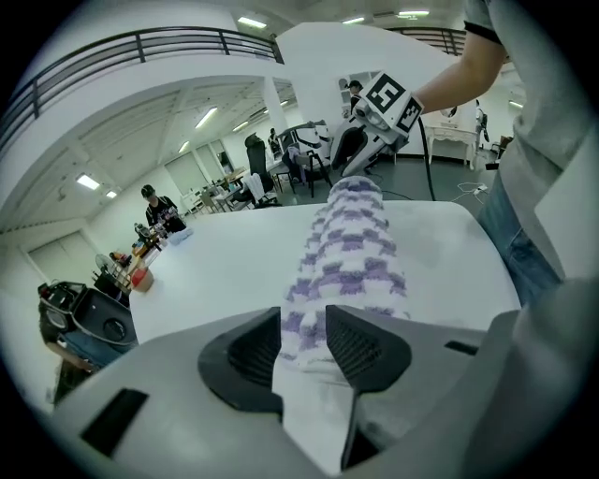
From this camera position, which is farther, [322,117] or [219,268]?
[322,117]

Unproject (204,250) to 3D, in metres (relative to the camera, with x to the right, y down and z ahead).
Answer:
(-0.320, 0.043, 0.416)

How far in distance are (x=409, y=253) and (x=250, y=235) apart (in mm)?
373

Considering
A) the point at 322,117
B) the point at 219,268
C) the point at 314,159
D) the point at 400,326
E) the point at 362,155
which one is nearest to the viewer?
the point at 400,326

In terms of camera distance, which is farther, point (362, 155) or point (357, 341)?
point (362, 155)

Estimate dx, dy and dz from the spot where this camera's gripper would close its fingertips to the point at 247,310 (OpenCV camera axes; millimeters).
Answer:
(-97, 68, 103)

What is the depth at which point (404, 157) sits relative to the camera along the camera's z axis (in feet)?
8.62

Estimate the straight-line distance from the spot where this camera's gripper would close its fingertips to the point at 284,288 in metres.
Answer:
0.12

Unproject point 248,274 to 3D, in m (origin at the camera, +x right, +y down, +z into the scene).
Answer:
(-0.107, 0.076, 0.273)

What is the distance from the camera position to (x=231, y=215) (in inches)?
22.26

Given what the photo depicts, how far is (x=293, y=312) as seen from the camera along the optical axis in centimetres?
18.7

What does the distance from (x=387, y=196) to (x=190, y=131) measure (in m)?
5.71

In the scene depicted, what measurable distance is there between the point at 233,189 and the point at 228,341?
2.55 meters

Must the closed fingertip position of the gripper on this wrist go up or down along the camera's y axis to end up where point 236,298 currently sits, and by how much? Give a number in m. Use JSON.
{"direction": "down", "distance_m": 0.060}

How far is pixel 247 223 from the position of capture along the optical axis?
45.5 centimetres

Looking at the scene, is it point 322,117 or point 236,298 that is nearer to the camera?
point 236,298

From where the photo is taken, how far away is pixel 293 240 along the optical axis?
0.31 meters

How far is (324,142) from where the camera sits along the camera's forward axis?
2.74 metres

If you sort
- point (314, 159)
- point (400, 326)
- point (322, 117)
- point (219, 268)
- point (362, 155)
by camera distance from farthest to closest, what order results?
point (322, 117)
point (314, 159)
point (219, 268)
point (362, 155)
point (400, 326)

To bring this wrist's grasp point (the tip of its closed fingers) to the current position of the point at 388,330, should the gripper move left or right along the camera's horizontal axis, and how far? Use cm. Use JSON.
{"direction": "right", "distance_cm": 3.1}

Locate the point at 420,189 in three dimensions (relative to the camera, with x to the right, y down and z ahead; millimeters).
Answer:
(1729, -695, 1630)

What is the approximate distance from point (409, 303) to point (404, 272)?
48 mm

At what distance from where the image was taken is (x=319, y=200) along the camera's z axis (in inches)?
80.06

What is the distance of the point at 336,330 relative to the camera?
81 millimetres

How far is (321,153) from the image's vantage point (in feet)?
8.77

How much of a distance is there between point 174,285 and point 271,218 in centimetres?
36.5

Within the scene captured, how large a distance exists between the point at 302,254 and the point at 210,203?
15.439ft
